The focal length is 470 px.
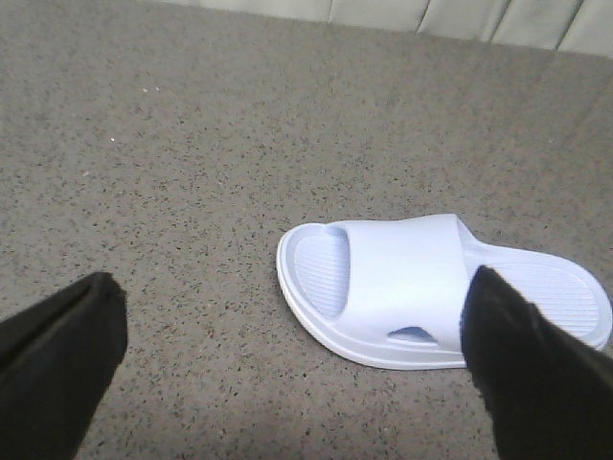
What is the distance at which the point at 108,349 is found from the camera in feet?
0.31

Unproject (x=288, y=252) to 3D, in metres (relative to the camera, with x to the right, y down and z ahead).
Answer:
(-0.013, 0.031, 0.327)

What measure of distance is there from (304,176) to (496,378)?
0.33 metres

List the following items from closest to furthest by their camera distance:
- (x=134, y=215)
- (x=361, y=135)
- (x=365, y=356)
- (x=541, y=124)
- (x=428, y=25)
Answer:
(x=365, y=356)
(x=134, y=215)
(x=361, y=135)
(x=541, y=124)
(x=428, y=25)

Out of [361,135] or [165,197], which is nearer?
[165,197]

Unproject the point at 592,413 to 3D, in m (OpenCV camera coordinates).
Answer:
(0.042, 0.030, 0.070)

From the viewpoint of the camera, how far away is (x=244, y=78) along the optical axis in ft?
1.62

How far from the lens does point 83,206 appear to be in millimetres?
362

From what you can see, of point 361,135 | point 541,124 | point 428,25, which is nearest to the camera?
point 361,135

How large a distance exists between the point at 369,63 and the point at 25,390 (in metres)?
0.52

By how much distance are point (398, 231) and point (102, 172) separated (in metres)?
0.24

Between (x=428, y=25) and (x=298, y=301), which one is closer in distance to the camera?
(x=298, y=301)

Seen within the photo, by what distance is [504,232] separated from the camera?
0.40 metres

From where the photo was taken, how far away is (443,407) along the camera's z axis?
0.30m

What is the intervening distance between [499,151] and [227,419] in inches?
13.85

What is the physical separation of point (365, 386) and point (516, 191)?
0.24m

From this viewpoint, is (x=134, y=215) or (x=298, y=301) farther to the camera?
(x=134, y=215)

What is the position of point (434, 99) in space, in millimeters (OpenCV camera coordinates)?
(138, -119, 512)

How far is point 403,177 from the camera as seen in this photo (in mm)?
427

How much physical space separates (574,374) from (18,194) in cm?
39.0

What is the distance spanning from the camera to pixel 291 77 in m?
0.51

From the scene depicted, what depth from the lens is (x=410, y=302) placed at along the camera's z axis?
29.4 centimetres

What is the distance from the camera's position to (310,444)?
27.5 cm
